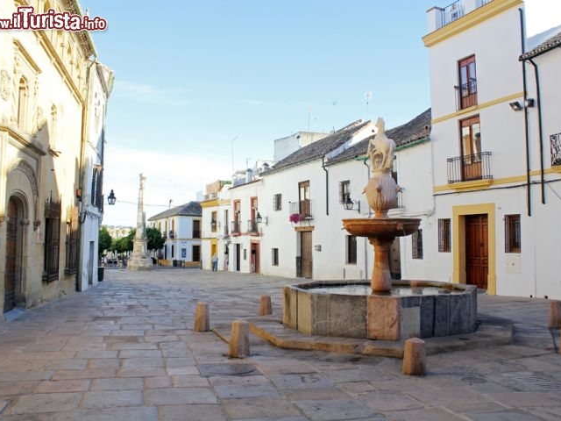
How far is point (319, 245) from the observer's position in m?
25.1

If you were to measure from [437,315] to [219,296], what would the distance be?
983cm

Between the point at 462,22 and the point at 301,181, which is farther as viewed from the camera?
the point at 301,181

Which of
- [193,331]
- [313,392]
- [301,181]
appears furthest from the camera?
[301,181]

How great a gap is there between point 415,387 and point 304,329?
2.63 metres

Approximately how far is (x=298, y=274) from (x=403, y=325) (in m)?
20.3

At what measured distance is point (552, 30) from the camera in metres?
14.7

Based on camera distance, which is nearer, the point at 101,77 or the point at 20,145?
the point at 20,145

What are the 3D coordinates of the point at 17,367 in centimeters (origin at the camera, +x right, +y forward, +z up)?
(-316, 623, -188)

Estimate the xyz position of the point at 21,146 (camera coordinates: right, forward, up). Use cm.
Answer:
(-520, 1042, 130)

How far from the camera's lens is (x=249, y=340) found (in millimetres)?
7421

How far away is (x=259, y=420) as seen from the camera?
4.36 metres

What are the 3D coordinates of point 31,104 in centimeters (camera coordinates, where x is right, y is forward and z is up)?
(-542, 1132, 231)

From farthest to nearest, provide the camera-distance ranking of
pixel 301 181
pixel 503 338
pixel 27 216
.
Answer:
pixel 301 181, pixel 27 216, pixel 503 338

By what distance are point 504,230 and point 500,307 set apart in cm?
365

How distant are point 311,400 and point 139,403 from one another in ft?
5.31

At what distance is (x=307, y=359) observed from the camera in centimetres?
667

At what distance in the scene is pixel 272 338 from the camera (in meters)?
7.61

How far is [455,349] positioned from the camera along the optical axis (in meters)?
6.91

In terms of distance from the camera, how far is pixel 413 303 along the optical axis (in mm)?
7084

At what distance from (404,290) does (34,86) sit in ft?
29.9

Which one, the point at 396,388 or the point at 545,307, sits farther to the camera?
the point at 545,307

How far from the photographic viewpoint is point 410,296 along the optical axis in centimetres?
713
